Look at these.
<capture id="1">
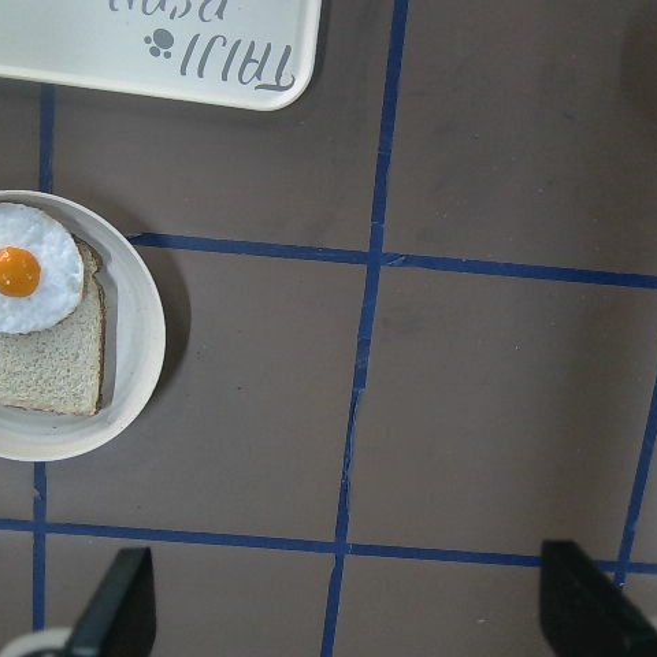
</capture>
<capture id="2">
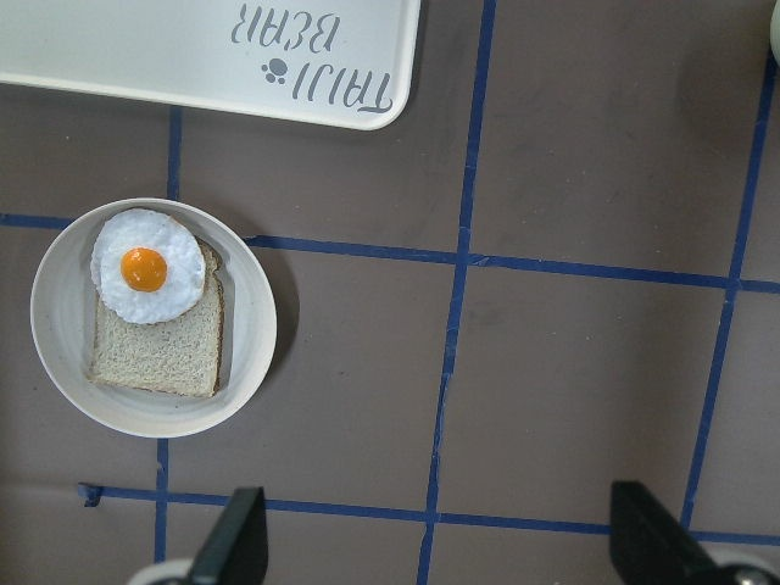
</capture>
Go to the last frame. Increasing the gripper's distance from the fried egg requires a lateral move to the right.
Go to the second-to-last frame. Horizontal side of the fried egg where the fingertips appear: right
